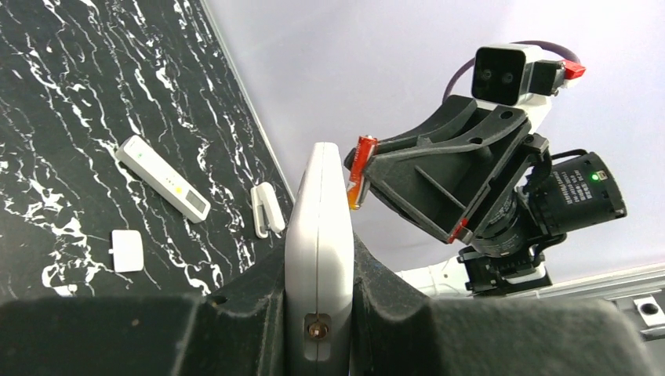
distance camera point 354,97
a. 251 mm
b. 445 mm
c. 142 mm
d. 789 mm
d. 789 mm
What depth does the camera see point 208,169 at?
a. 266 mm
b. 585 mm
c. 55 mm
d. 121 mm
b. 585 mm
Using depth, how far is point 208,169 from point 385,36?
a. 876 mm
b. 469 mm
b. 469 mm
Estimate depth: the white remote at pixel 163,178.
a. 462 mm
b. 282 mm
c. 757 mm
a. 462 mm
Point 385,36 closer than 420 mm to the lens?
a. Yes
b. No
b. No
